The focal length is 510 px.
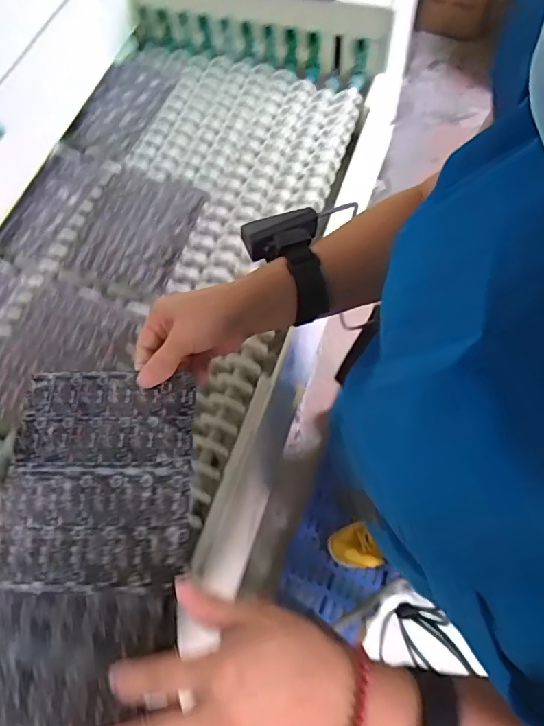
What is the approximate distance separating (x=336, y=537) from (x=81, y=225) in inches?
39.95

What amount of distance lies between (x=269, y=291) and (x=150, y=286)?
0.23m

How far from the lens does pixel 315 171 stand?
673 millimetres

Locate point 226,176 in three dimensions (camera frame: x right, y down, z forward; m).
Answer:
(-0.063, -0.259, 0.674)

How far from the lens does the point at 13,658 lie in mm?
380

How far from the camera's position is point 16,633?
0.39 meters

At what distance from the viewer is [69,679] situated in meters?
0.37

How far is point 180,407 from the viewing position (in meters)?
0.43

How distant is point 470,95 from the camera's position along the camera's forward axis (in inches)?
73.72

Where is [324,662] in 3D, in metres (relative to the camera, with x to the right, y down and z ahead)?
(0.031, 0.181, 0.333)

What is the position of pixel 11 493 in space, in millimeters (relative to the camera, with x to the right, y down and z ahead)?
(-209, 102, 415)

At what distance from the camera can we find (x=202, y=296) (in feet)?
1.41

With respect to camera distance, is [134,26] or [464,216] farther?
[134,26]

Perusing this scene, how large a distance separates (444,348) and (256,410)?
0.33m

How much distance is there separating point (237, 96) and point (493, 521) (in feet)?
2.29

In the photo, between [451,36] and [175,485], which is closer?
[175,485]

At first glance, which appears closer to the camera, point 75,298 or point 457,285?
point 457,285

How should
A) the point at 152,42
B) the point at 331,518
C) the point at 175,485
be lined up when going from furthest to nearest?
1. the point at 331,518
2. the point at 152,42
3. the point at 175,485

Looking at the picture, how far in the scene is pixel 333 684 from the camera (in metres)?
0.33

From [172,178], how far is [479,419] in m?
0.58

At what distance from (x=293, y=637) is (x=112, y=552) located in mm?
147

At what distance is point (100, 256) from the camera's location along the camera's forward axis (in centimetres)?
63.2

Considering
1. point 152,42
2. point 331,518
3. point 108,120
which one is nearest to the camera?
point 108,120
